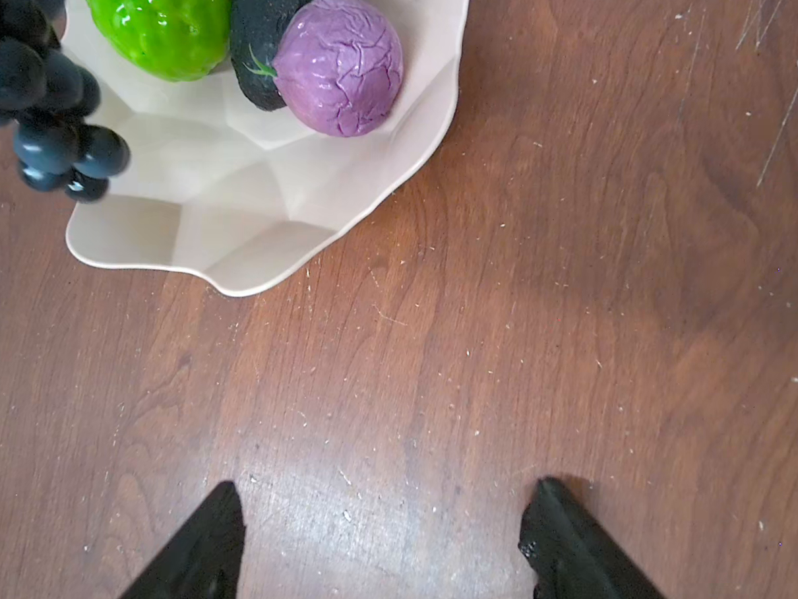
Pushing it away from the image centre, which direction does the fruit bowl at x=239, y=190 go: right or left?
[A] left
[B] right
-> [A] left
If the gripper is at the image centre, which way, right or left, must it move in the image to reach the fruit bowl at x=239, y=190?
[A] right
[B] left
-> [B] left
